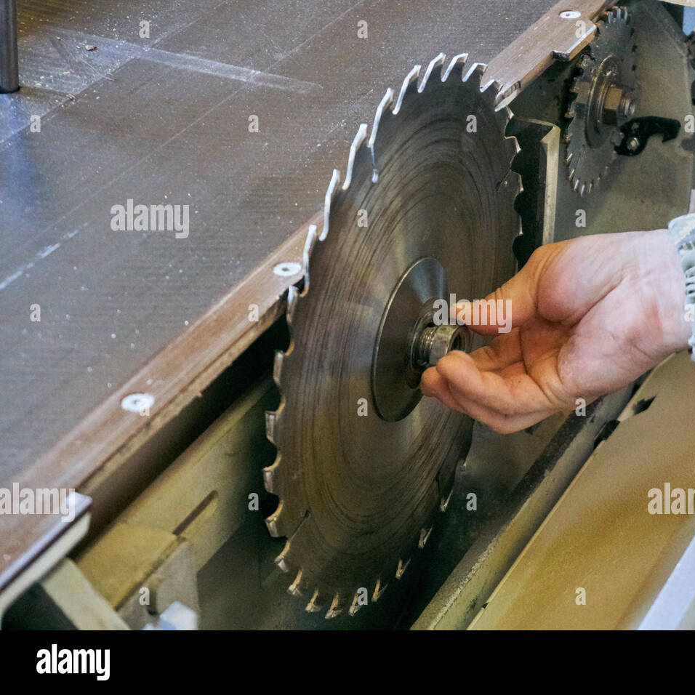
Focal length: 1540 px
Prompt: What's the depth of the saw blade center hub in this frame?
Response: 33.7 inches.

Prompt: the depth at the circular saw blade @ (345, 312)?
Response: 30.6 inches.

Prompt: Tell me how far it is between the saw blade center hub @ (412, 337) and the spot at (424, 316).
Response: 0.6 inches.

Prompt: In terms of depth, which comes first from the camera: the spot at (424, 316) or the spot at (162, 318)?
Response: The spot at (162, 318).

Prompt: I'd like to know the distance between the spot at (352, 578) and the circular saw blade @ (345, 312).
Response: 6.7 inches.

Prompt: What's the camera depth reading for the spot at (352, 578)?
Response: 34.0 inches.

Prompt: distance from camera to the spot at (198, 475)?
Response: 29.1 inches.

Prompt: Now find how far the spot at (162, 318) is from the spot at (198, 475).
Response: 3.1 inches.

